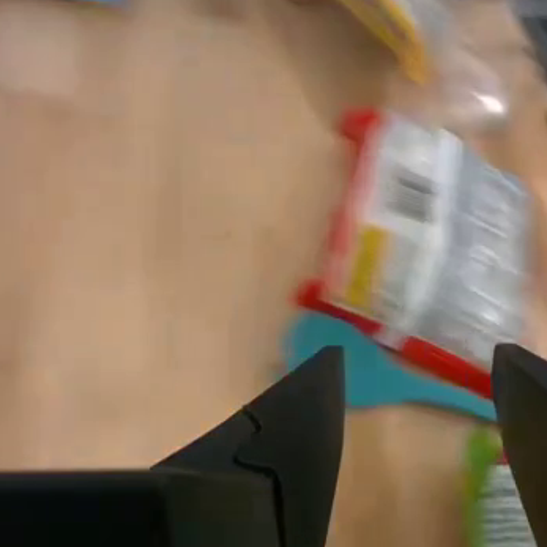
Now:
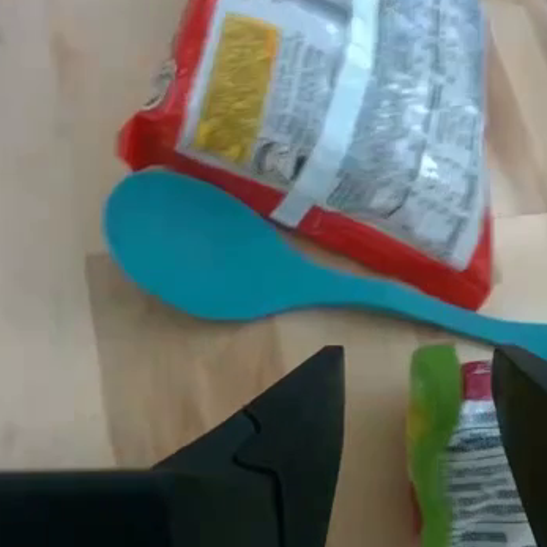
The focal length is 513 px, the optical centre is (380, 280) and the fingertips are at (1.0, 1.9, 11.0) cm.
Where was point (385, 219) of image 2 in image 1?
[455, 346]
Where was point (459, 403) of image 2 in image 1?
[492, 468]
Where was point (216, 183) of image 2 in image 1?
[346, 320]
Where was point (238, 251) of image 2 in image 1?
[358, 363]
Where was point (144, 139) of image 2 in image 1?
[306, 294]
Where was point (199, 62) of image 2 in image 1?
[342, 251]
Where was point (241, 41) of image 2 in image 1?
[368, 239]
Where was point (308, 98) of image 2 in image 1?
[405, 270]
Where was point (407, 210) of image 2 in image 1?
[469, 339]
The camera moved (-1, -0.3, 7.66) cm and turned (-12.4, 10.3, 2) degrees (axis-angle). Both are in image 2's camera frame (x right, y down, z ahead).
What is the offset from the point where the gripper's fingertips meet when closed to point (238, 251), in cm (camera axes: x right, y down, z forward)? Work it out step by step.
Match in image 1: (358, 363)
Lens distortion: small
With the camera's turn undone = (358, 363) rotated by (12.4, -10.3, -2) degrees = (265, 254)
Shift in x = 265 - 238 = 27 px
Pixels from centre = 265 - 380 = -115 px
Depth = (focal length * move right - pixels from centre * move ahead) / shift = (513 * (-1) - (-115) * 7.66) / 27 = (-513 - (-880.9)) / 27 = 367.9 / 27 = 13.6 cm
Right of the camera = (x - centre x) * depth / focal length = (238 - 380) * 13.6 / 513 = -3.8 cm
Down from the camera = (y - centre y) * depth / focal length = (251 - 280) * 13.6 / 513 = -0.8 cm
Offset = (right, down, depth) - fingertips = (-3.8, -0.8, 13.6) - (1.0, 1.9, 11.0) = (-4.8, -2.7, 2.6) cm
If I closed now, would that point be between the fingertips? no
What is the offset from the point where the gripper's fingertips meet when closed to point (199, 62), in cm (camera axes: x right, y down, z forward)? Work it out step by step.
Match in image 1: (342, 251)
Lens distortion: small
With the camera's turn undone = (342, 251) rotated by (12.4, -10.3, -2) degrees = (240, 137)
Shift in y = 137 - 62 = 75 px
Pixels from centre = 137 - 280 = -143 px
Depth = (focal length * move down - pixels from centre * move ahead) / shift = (513 * (-0.3) - (-143) * 7.66) / 75 = (-153.9 - (-1095.38)) / 75 = 941.48 / 75 = 12.6 cm
Right of the camera = (x - centre x) * depth / focal length = (199 - 380) * 12.6 / 513 = -4.4 cm
Down from the camera = (y - centre y) * depth / focal length = (62 - 280) * 12.6 / 513 = -5.4 cm
Offset = (right, down, depth) - fingertips = (-4.4, -5.4, 12.6) - (1.0, 1.9, 11.0) = (-5.4, -7.3, 1.6) cm
If I closed now, would that point be between the fingertips? no
